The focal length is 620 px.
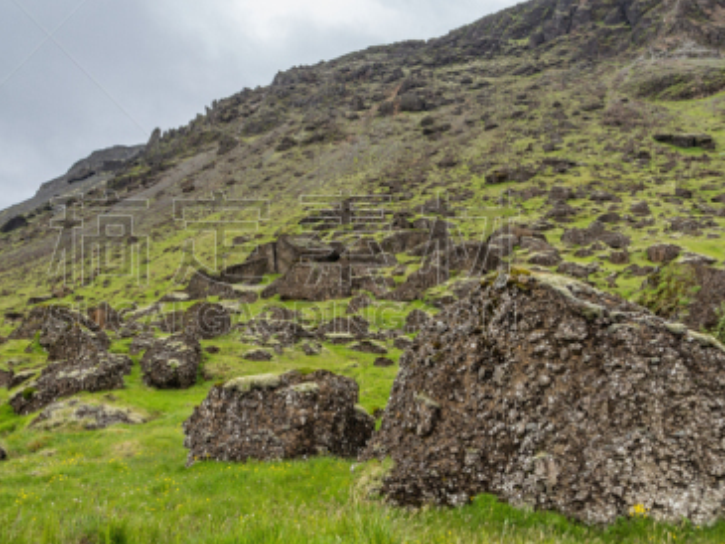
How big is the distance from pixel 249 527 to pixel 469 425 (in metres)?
8.56

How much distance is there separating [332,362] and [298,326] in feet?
41.4

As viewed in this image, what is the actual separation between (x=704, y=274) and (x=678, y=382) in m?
45.6

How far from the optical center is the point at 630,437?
12675 mm

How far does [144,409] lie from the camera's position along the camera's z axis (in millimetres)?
34400

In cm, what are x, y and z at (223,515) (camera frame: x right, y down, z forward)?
(-288, 490, 1210)

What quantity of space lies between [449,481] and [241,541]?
890 centimetres

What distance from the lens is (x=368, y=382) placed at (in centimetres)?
4589

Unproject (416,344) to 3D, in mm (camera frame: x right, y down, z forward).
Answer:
(1238, 1945, 16562)

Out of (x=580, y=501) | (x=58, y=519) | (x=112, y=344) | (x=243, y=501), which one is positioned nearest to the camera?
(x=58, y=519)

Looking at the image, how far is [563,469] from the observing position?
12903 millimetres

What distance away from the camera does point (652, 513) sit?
476 inches

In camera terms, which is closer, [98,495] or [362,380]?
[98,495]

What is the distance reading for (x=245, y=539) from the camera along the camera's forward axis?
5941 mm

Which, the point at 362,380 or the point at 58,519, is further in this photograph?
the point at 362,380

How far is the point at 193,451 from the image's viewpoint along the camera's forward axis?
23163mm

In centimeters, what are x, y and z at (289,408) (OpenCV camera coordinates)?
(-293, 511, 2275)

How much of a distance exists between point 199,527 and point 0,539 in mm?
2512

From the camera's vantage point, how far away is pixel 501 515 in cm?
1273

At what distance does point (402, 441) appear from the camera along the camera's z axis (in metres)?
15.1

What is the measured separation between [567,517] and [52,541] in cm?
947

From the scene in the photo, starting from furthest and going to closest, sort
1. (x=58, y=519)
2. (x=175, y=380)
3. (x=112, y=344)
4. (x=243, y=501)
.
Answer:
1. (x=112, y=344)
2. (x=175, y=380)
3. (x=243, y=501)
4. (x=58, y=519)
